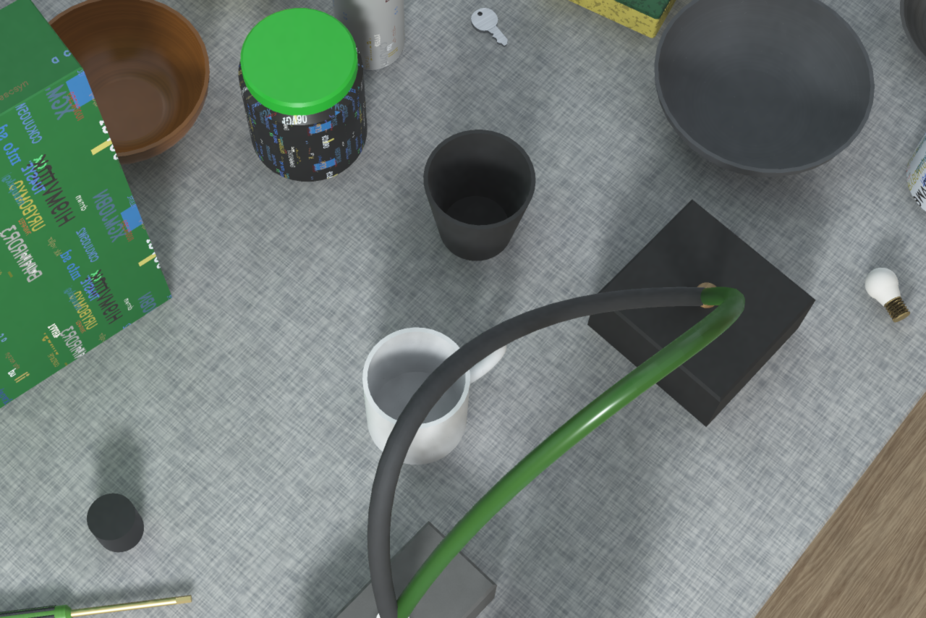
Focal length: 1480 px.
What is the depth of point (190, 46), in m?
1.104
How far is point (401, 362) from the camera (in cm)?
102.0
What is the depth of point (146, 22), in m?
1.114
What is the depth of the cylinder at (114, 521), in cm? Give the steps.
Actual span ≈ 4.0 cm
Endpoints: (97, 499), (134, 546)
Span in the image = √((134 − 97)² + (546 − 499)²) = 60 px
Depth = focal length × actual span / span in the image = 1480 × 4.0 / 60 = 98.7 cm
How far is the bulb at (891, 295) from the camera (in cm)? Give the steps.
Actual span ≈ 4.1 cm
Endpoints: (870, 271), (909, 314)
Span in the image = √((909 − 870)² + (314 − 271)²) = 58 px
Depth = focal length × actual span / span in the image = 1480 × 4.1 / 58 = 104.6 cm
